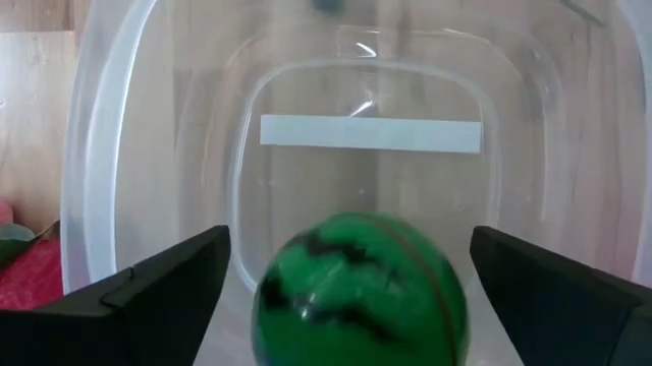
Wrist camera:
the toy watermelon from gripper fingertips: 2.4 cm
